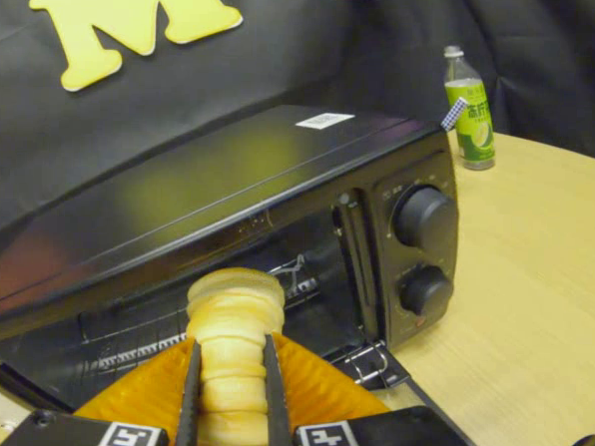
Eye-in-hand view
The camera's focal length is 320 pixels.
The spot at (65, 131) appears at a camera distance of 15.4 inches.
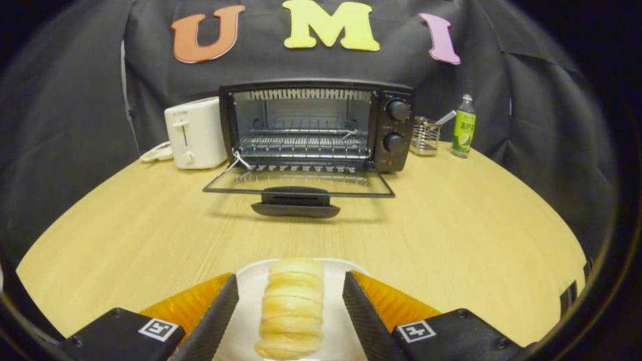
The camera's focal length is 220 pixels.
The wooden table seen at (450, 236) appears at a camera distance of 9.5 inches.
